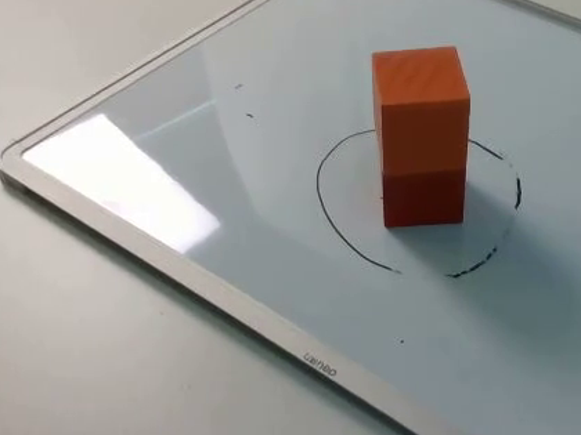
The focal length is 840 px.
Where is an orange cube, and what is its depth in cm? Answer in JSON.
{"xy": [422, 97], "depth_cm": 45.5}
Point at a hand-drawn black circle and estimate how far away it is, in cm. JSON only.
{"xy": [495, 156], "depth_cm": 57.7}
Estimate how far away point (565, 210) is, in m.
0.542
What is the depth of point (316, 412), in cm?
44.8
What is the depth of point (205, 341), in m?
0.480
